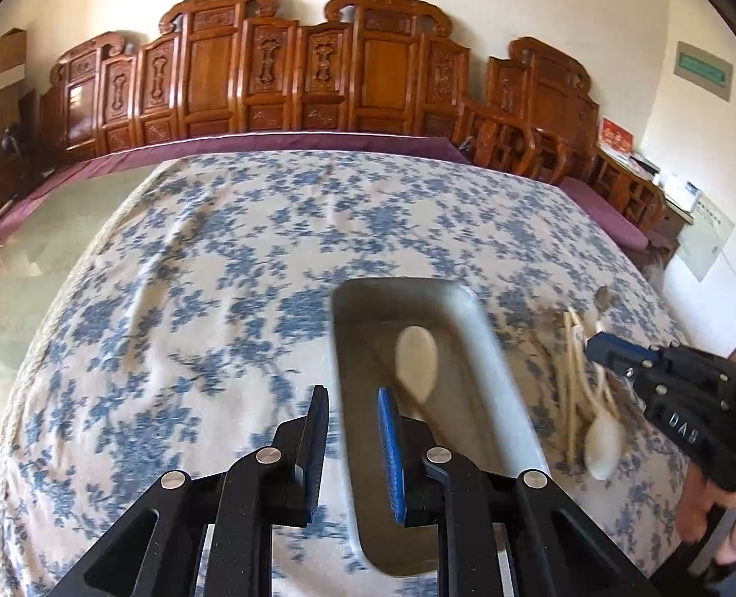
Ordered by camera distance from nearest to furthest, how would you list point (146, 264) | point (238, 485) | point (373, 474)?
1. point (238, 485)
2. point (373, 474)
3. point (146, 264)

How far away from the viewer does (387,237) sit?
1.287 feet

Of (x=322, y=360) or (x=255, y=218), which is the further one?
(x=255, y=218)

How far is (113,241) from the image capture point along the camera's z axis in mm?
337

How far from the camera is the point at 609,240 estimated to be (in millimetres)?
559

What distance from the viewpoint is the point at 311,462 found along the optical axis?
74 mm

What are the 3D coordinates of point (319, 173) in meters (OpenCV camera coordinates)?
(-0.083, -0.218, 0.518)

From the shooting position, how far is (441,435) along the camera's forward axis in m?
0.217

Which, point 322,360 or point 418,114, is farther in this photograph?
point 418,114

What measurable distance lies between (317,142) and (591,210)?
101.8cm

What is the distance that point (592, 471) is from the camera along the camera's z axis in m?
0.195

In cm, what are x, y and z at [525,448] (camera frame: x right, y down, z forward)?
(10.6, 9.7, 17.3)

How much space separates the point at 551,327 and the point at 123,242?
0.558m

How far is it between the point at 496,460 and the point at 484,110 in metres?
1.154

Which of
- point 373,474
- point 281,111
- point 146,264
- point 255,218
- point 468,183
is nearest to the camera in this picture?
point 373,474

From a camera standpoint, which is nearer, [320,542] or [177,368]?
[320,542]

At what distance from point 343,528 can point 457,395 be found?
13.9 cm

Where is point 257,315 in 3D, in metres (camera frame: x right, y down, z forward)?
(-0.101, 0.015, 0.279)

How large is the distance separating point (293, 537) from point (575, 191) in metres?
1.429

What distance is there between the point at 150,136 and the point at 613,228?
187.0 cm

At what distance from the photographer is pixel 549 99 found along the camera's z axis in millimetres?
1114

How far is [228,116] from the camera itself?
103.3 cm

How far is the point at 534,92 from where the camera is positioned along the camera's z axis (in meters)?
1.095
